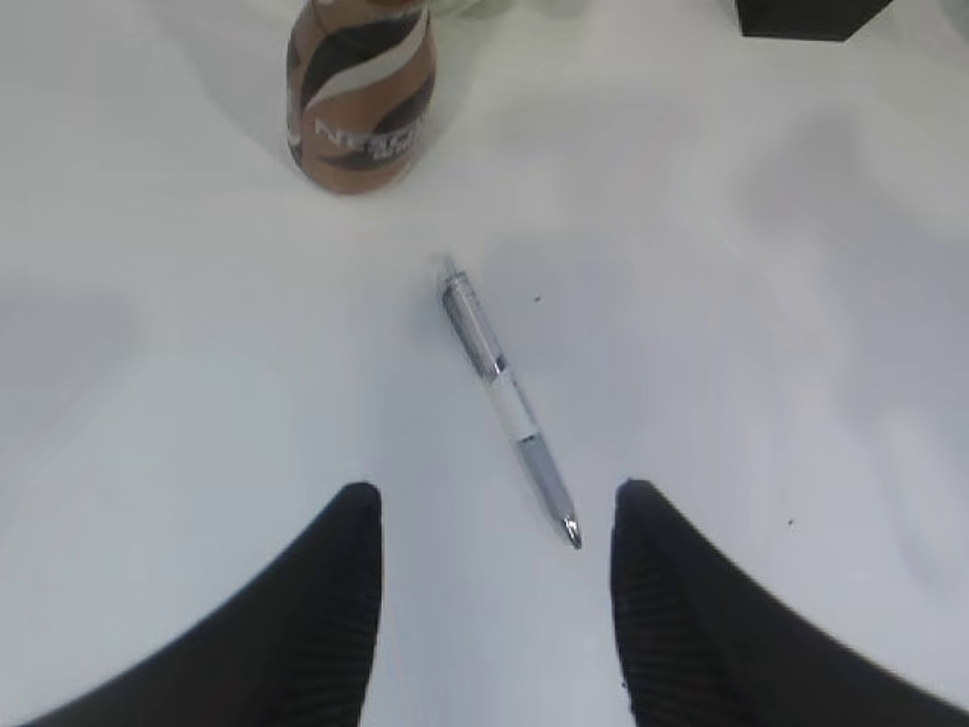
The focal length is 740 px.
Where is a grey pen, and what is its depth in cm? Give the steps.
Pixel: (459, 299)
Opposite edges: (443, 267), (578, 547)
Apparent size = sqrt((578 - 443)**2 + (547 - 267)**2) = 311 px
Actual size ~ 14.5 cm
Depth = focal length * actual size / apparent size = 740 * 14.5 / 311 = 34.5 cm
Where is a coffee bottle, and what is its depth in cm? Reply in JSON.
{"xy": [361, 53], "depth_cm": 25.2}
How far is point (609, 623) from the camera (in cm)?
34.0
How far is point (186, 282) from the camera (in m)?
0.325
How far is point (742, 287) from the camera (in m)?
0.396
